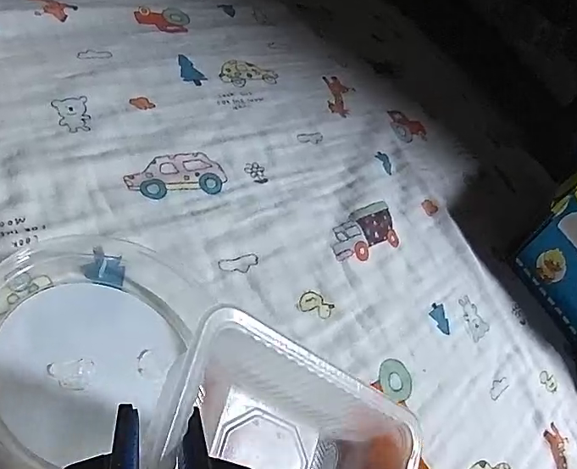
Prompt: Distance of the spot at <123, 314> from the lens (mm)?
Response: Approximately 188 millimeters

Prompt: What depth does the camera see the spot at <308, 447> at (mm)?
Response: Approximately 158 millimeters

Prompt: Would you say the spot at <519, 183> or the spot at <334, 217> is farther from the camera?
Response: The spot at <519, 183>

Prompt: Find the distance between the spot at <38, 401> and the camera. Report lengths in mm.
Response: Approximately 151 millimeters

